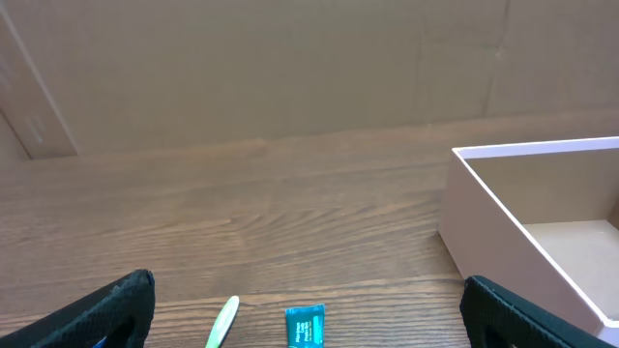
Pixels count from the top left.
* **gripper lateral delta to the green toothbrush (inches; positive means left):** +2.8
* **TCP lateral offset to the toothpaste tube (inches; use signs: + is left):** +0.2
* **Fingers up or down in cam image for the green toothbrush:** down
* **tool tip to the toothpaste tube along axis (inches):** 4.4
